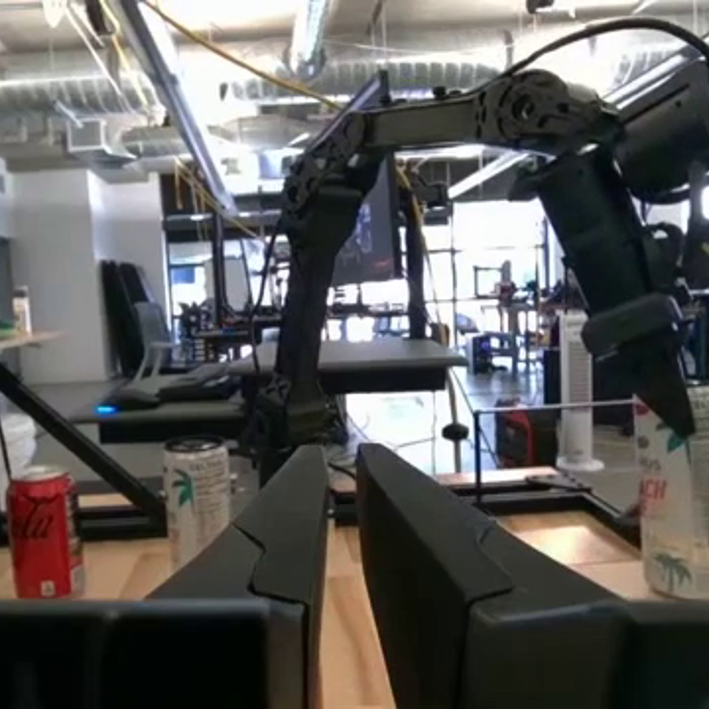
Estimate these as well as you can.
Distance of the canned beverage at [686, 501] from the lens? Answer: About 17.4 in from the camera.
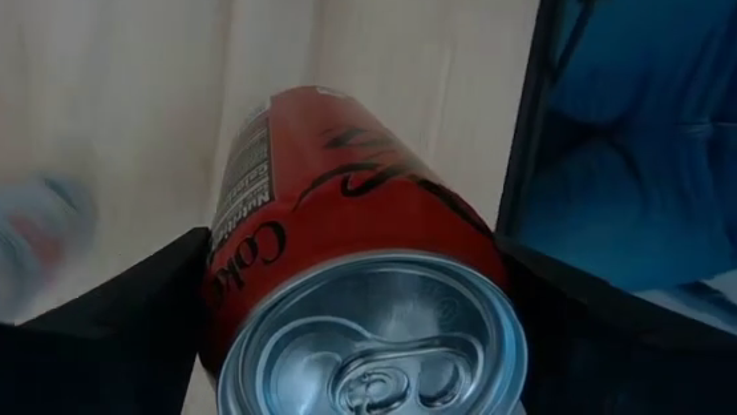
Distance of the red cola can at [351, 242] from the lens? Answer: About 2.8 in from the camera.
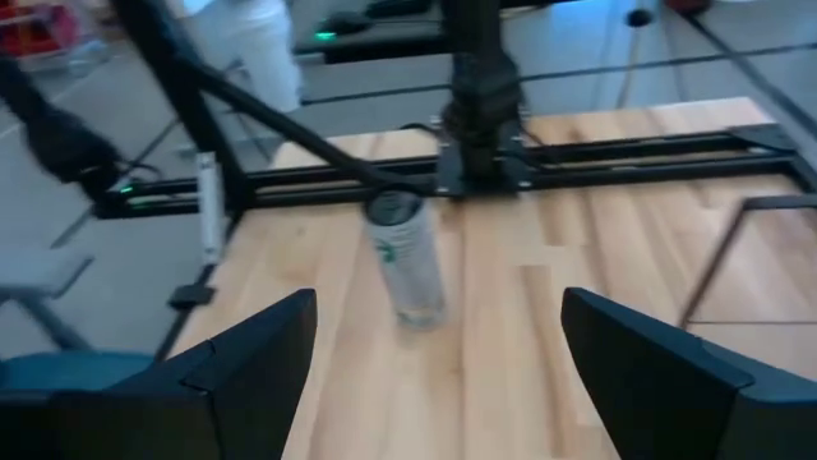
Distance of the white can at [406, 260] from the lens? Answer: About 14.1 in from the camera.
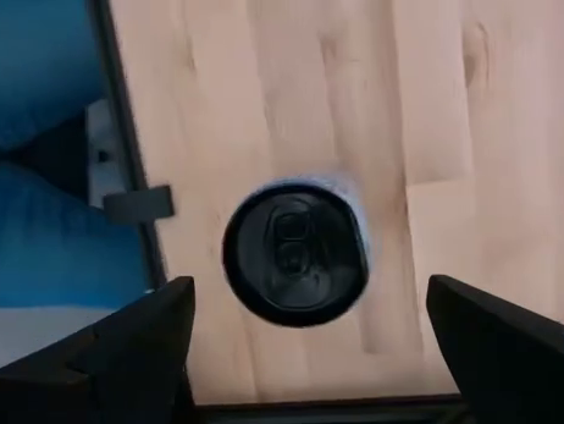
Distance of the dark-topped can at [297, 254] from the lens? Answer: About 5.5 in from the camera.
